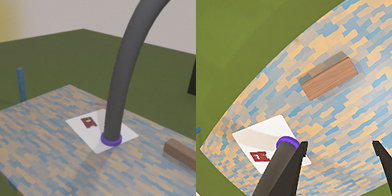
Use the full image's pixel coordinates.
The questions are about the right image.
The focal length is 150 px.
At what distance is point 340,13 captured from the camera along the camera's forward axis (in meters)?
0.348

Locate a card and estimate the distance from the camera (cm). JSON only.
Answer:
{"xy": [259, 156], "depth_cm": 59.2}

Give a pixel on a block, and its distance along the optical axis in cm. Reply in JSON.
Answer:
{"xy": [329, 78], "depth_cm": 36.9}

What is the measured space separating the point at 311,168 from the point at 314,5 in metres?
1.151

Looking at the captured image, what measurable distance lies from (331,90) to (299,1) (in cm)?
102.5

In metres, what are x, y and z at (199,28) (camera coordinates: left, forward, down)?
(1.190, 1.450, -0.778)

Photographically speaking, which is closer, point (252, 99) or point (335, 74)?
point (335, 74)

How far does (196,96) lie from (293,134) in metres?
1.841

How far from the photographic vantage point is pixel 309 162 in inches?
20.98

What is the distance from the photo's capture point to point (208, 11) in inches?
53.14

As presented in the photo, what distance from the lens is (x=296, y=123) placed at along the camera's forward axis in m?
0.490

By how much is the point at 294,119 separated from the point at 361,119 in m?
0.212

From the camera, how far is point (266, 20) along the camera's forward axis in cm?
120.8

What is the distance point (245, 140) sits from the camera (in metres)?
0.585

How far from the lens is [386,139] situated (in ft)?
1.383

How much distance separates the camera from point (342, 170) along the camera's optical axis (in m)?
0.509

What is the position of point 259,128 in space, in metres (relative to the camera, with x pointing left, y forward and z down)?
(0.131, 0.541, 0.109)
